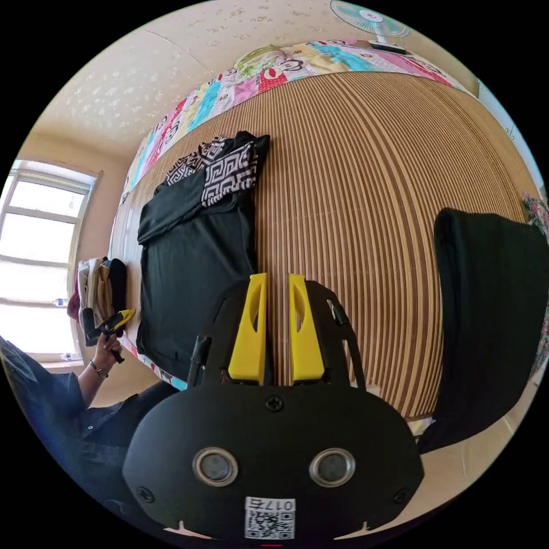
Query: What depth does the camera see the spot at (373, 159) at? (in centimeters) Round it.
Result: 16 cm
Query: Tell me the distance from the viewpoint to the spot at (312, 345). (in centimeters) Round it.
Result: 7 cm
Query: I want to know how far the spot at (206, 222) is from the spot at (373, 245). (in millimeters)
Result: 278 mm
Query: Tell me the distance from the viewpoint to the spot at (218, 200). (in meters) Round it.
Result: 0.25 m
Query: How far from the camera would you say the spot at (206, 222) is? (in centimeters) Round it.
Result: 28 cm
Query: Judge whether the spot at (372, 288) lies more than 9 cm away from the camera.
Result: Yes
